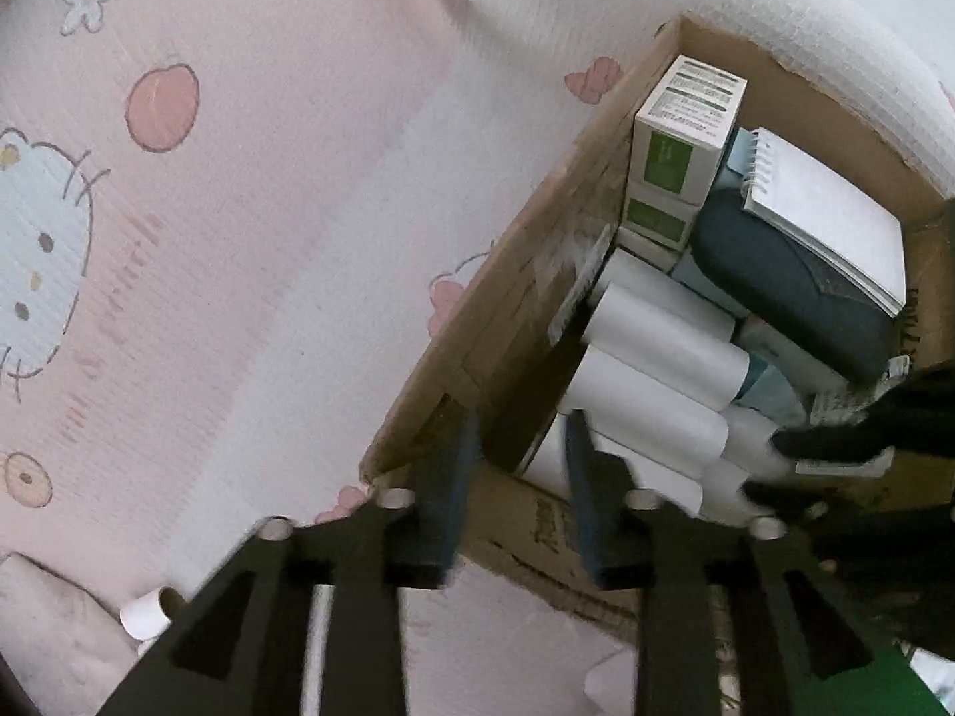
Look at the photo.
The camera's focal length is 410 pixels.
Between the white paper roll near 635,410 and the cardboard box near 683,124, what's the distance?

roughly 0.147 m

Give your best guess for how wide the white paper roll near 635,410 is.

roughly 0.039 m

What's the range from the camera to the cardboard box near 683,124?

roughly 0.167 m

